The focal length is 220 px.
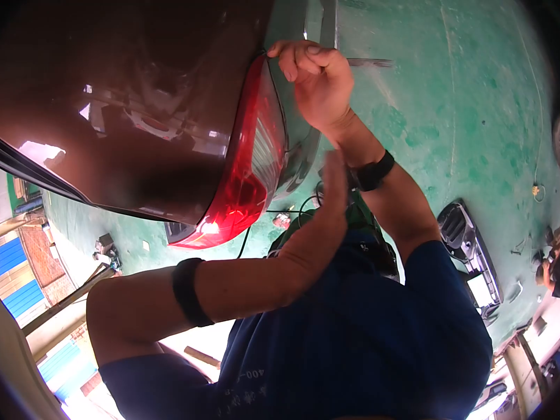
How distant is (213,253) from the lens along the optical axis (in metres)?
1.621

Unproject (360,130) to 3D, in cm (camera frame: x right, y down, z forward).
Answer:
(10.2, -9.9, 24.5)

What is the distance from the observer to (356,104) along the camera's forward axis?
1.116m

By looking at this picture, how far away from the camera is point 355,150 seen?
0.261m

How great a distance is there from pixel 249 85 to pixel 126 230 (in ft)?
7.991

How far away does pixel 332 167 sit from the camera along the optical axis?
224mm

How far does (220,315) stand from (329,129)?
0.252 metres

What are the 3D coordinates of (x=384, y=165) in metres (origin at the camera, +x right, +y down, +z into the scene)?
(0.141, -0.058, 0.262)

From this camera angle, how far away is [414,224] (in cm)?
26.9

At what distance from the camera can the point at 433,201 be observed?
113.7 centimetres

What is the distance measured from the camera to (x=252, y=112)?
10.37 inches

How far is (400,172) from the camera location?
0.262 m

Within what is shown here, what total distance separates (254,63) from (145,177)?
0.618 ft

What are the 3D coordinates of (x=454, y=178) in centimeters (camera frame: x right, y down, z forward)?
(115.2, -19.2, 106.6)

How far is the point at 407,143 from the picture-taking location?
1097 mm

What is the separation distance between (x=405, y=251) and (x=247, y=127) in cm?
29.0
